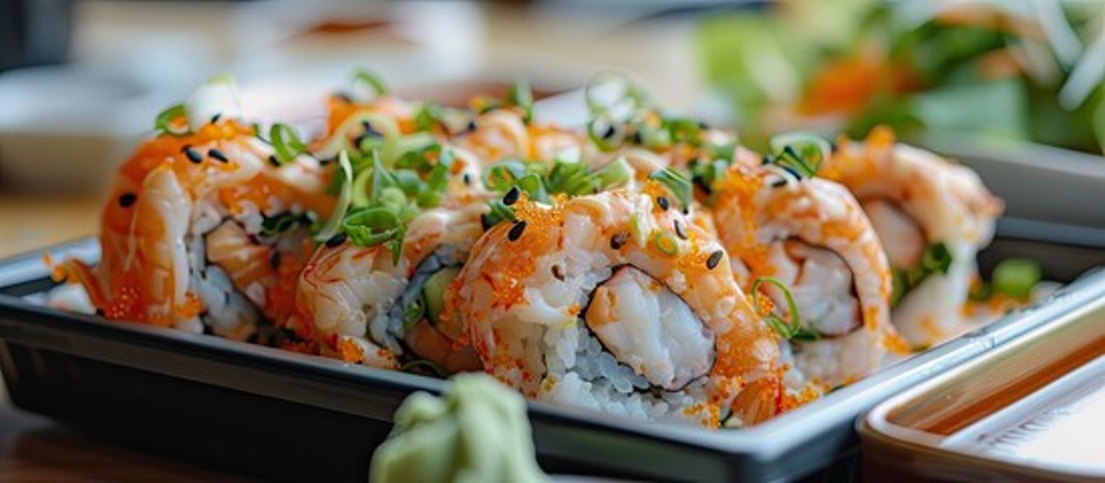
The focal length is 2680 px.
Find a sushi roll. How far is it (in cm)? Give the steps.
Position in the image: (616, 310)
Edges: (471, 258), (777, 371)
Size in the image = √((777 − 471)² + (371 − 258)²) = 326 px
Physical size ≈ 4.7 cm
Distance from the camera = focal length × physical size / size in the image = 2680 × 4.7 / 326 = 38.6 cm
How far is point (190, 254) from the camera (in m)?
0.427
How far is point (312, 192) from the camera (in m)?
0.435
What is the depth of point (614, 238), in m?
0.384
